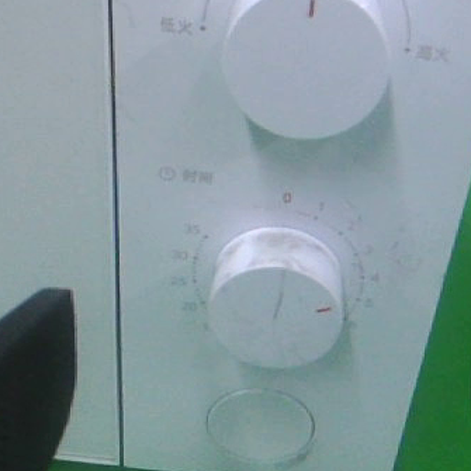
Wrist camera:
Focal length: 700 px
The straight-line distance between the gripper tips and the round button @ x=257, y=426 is 123 mm.
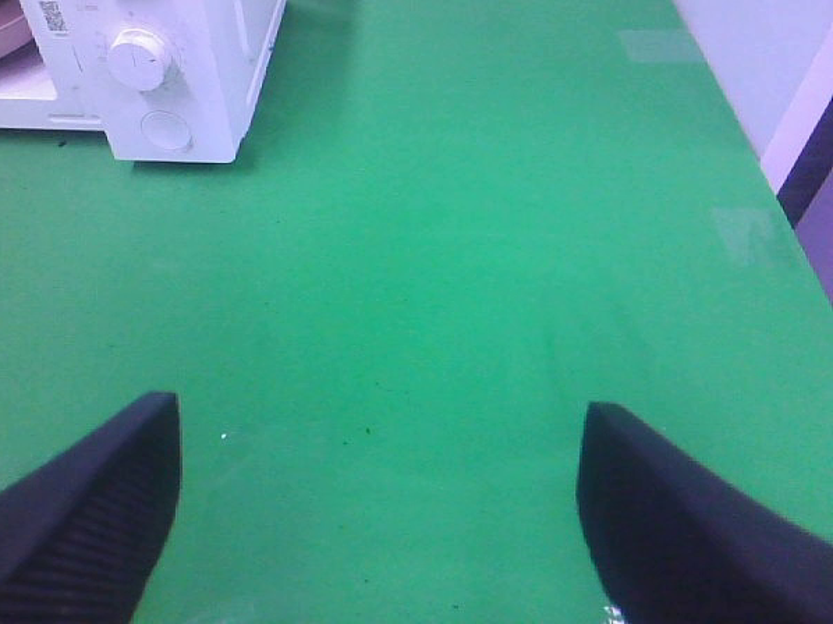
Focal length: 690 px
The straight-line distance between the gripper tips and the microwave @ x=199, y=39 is 390 mm.
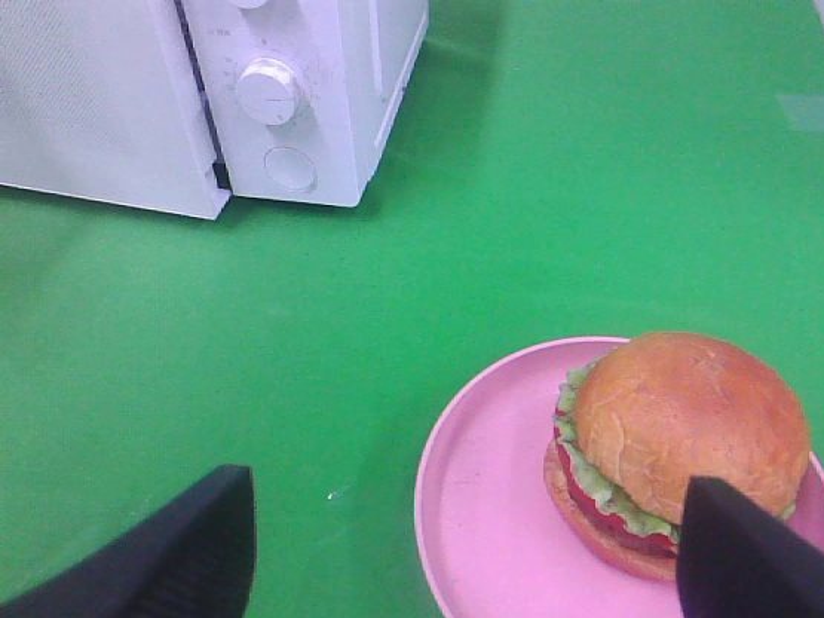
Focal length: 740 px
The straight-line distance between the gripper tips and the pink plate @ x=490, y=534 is 268 mm.
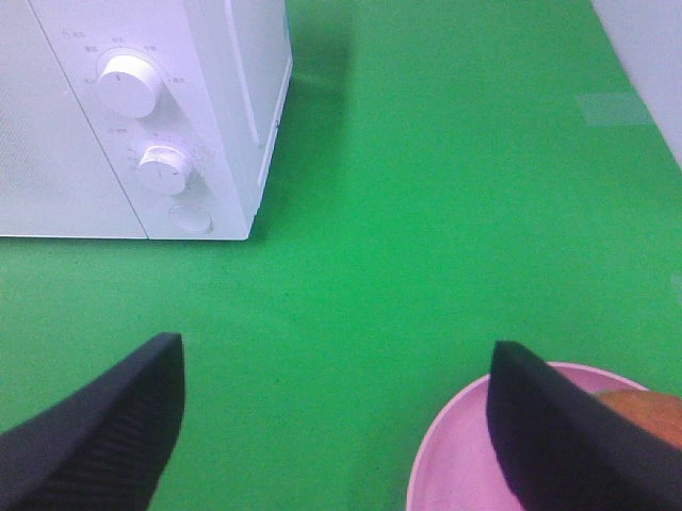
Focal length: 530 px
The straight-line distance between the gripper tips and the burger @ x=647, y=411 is 231 mm.
